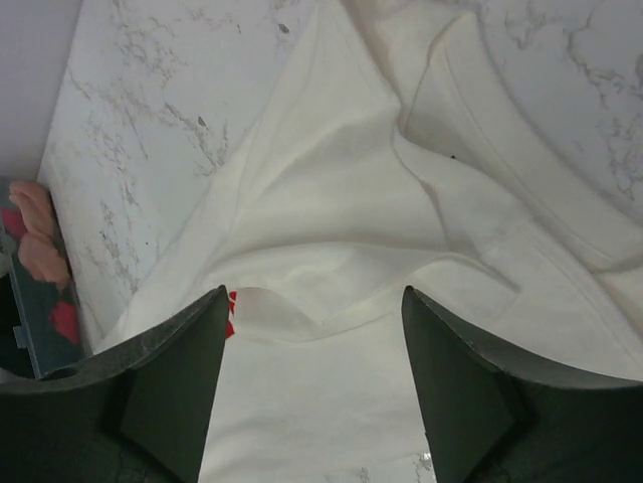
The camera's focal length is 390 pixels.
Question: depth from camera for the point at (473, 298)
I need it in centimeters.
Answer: 22.3cm

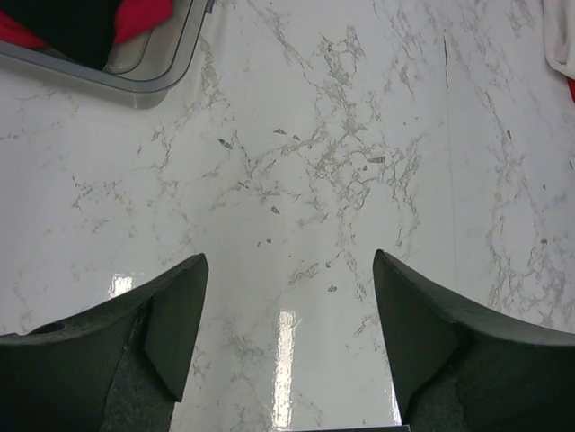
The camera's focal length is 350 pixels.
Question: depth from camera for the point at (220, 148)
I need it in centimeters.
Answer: 37.2cm

